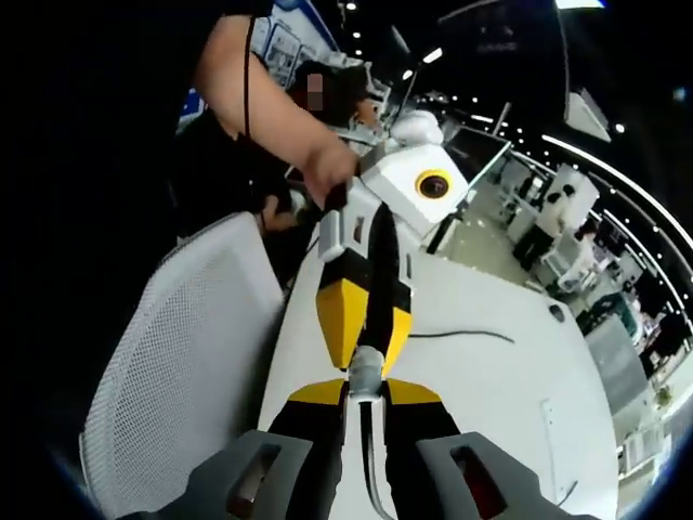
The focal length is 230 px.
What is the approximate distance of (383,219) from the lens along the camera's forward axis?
0.190 m

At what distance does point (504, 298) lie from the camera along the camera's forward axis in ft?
1.971

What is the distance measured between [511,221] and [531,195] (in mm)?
1157

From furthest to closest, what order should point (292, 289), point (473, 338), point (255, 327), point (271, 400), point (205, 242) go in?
point (473, 338), point (292, 289), point (255, 327), point (271, 400), point (205, 242)

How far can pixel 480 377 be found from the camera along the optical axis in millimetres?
366

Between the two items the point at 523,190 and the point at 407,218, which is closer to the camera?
the point at 407,218

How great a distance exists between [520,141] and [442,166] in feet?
20.348

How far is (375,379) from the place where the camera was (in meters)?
0.108

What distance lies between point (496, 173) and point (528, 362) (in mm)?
5343

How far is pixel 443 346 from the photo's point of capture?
0.402 metres

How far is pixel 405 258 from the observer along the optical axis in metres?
0.181

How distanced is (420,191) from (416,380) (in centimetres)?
29.8

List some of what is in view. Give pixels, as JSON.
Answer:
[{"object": "cable", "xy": [365, 436]}]

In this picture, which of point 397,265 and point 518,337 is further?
point 518,337

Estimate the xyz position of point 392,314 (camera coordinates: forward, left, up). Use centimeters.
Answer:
(14.8, -2.4, -3.0)

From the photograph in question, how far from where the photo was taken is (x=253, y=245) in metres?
0.298

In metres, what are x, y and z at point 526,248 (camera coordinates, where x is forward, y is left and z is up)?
(2.674, -2.488, 0.302)

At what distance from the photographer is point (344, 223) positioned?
0.145m
